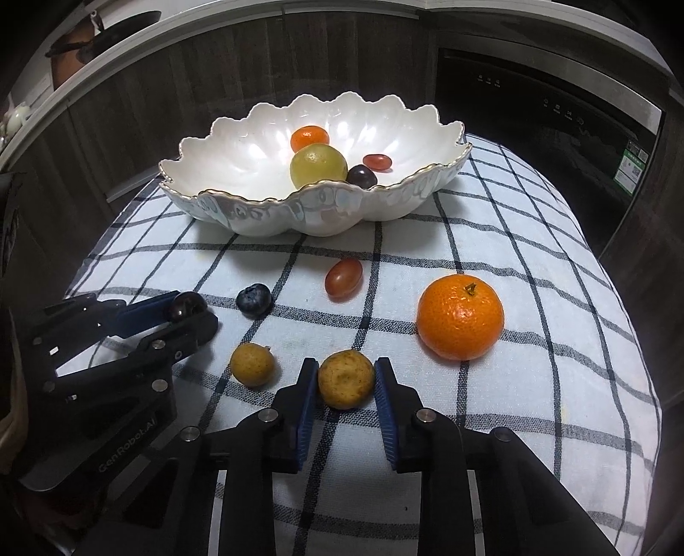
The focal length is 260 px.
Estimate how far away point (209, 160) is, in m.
0.235
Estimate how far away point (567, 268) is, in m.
0.160
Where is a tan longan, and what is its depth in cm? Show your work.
Position in the image: (346, 378)
Edges: (342, 350), (351, 409)
Size in pixels = √((351 − 342)² + (409 − 350)²) = 60 px
Actual size ≈ 2.6 cm
Depth = focal length × actual size / size in pixels = 260 × 2.6 / 60 = 11.3 cm
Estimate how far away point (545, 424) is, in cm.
9.7
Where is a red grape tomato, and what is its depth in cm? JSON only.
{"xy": [377, 161], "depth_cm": 23.8}
